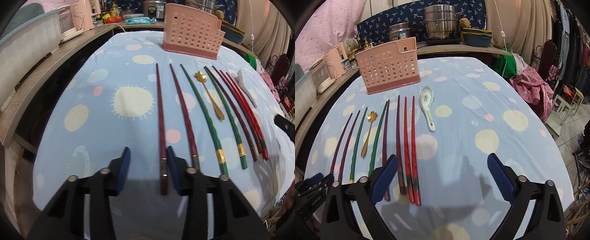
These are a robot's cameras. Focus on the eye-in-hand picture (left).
Input: Can you tell how far the pink perforated utensil holder at (x=191, y=31) is from the camera?
Output: That's 21.8 centimeters.
Input: How do pixel (x=155, y=152) and pixel (x=218, y=84) compare, which is closer to the camera?
Output: It's pixel (x=155, y=152).
Input: Is it more than 40 centimeters from the camera to pixel (x=105, y=97)?
Output: Nope
